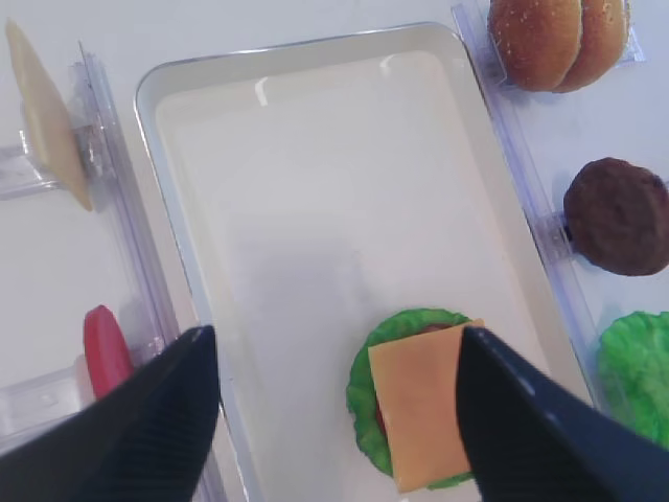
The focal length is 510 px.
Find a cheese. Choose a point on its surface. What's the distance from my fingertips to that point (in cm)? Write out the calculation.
Where the fingertips would meet: at (340, 346), depth ≈ 12.1 cm
Cheese: at (414, 368), depth ≈ 32.2 cm
Ahead = object depth − fingertip depth = 32.2 − 12.1 = 20.1 cm
Right of the fingertips ≈ 4.8 cm
Down from the fingertips ≈ 6.0 cm
Total distance = √(ahead² + right² + down²) = √(20.1² + 4.8² + 6.0²) = 21.5 cm
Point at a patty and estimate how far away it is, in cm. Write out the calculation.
Location: (617, 203)
Edges: (616, 159), (616, 273)
Size in the image = 273 − 159 = 114 px
Real size ≈ 8.3 cm
Depth = focal length × real size ÷ size in the image = 510 × 8.3 ÷ 114 = 37.1 cm
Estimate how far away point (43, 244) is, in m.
0.334
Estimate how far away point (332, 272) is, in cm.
37.2
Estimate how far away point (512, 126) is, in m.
0.422
